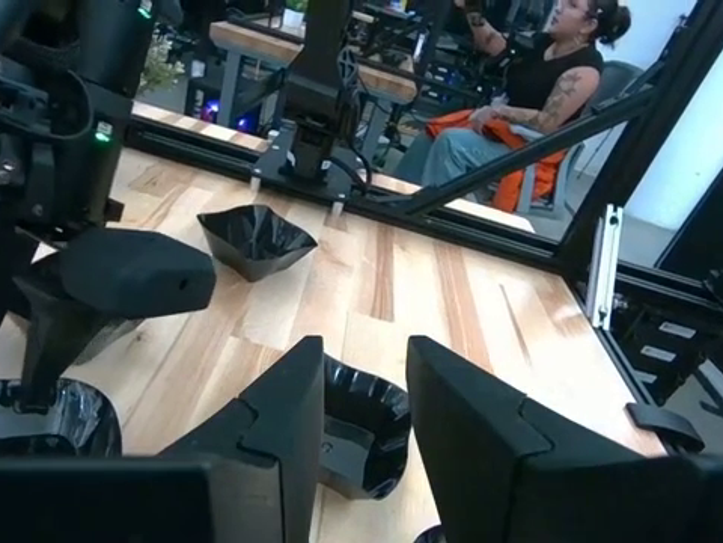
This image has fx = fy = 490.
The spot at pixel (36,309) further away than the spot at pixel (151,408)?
Nope.
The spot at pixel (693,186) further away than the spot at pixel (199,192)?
Yep.
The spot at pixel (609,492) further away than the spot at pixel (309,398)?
Nope.
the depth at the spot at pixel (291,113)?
56.3 cm.
